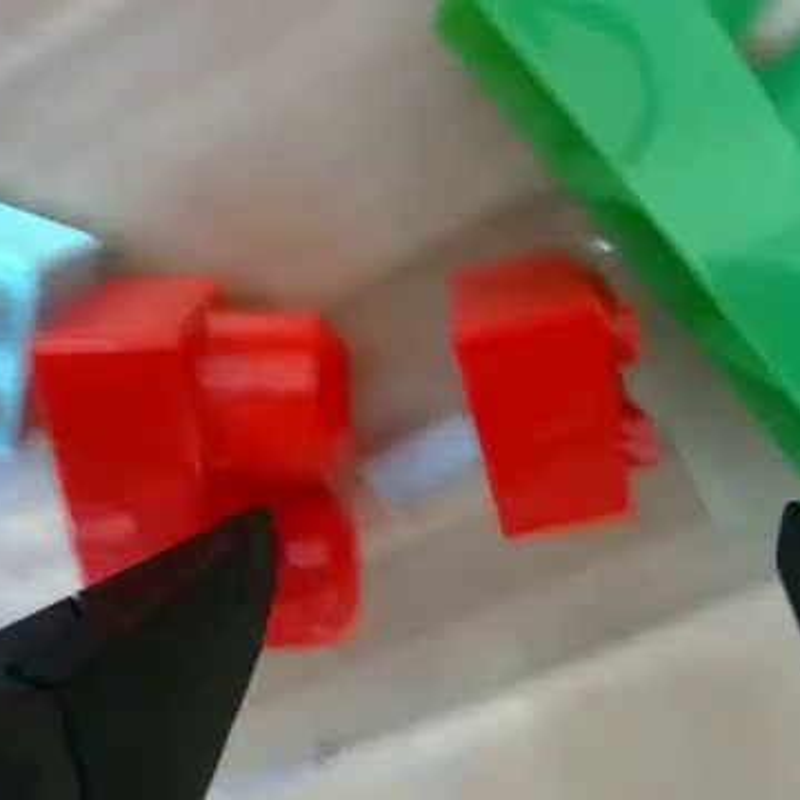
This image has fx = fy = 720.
How broad is the red brick? Answer in a sentence.
Width-wise, the red brick comes in at 2.0 centimeters.
What's the end-to-end length of the red brick? Answer in a sentence.
The estimate for the length of the red brick is 4.3 centimeters.
I'd like the distance from the camera to the red brick. Answer in a sentence.
In camera coordinates, the red brick has a depth of 9.2 centimeters.
